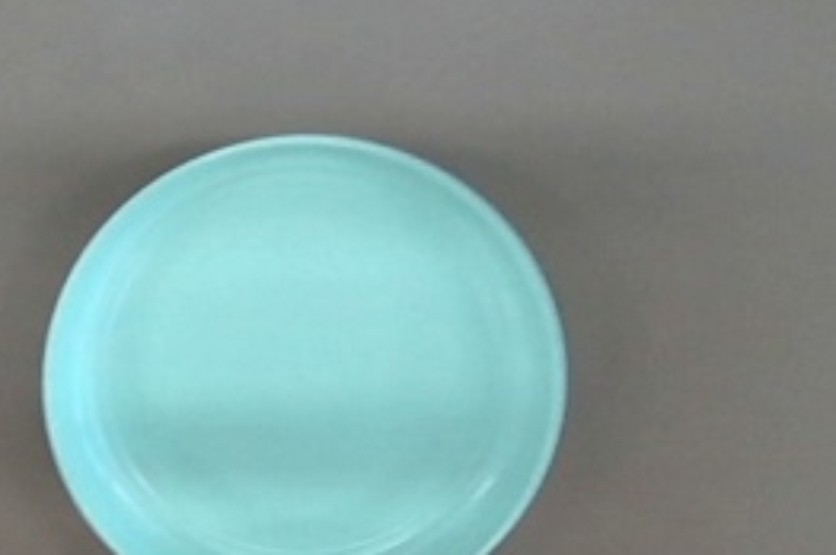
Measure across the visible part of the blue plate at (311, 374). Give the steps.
Physical span ≈ 19.8 cm
Edges: (46, 381), (566, 381)
Apparent span = 566 − 46 = 520 px
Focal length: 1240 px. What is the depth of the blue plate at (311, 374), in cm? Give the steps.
Depth = focal length × physical span ÷ apparent span = 1240 × 19.8 ÷ 520 = 47.2 cm
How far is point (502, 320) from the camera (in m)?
0.475
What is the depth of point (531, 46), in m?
0.448
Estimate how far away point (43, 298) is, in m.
0.487
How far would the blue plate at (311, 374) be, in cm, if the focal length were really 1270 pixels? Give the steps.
Depth = focal length × physical span ÷ apparent span = 1270 × 19.8 ÷ 520 = 48.4 cm
